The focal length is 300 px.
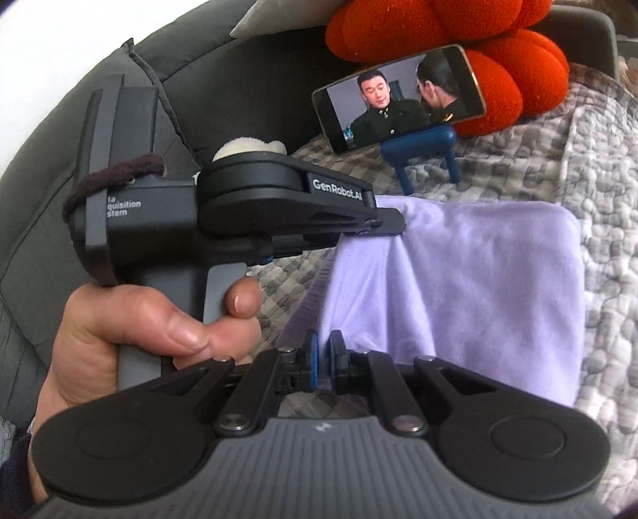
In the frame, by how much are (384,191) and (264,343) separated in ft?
0.650

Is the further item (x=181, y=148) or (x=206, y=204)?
(x=181, y=148)

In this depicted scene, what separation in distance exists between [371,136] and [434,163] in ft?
0.260

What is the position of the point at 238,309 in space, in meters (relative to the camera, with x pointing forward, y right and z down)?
(0.128, -0.036, 0.019)

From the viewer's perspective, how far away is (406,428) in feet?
0.181

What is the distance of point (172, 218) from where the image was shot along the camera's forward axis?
0.307ft

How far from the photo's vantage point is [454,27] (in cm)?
22.5

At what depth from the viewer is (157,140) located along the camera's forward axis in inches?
18.40

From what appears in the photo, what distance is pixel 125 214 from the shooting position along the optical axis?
0.086 metres

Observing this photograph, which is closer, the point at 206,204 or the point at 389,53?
the point at 206,204

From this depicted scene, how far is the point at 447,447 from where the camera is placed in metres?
0.047

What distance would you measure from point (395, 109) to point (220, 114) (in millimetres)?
377

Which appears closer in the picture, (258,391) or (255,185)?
(258,391)

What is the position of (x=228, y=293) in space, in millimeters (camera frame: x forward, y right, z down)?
(130, -42, 12)

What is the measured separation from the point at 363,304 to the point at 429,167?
7.97 inches

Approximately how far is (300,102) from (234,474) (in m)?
0.580

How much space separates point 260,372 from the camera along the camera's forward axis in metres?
0.085

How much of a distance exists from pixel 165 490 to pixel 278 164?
3.97 inches

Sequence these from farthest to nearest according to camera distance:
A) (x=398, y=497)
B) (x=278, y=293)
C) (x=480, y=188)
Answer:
(x=278, y=293) → (x=480, y=188) → (x=398, y=497)

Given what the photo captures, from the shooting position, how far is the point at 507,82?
9.59 inches

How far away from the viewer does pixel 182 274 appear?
0.121 metres

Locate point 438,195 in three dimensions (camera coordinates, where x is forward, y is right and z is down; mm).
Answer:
(269, 115, -69)

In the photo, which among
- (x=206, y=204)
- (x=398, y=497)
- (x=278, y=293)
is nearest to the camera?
(x=398, y=497)
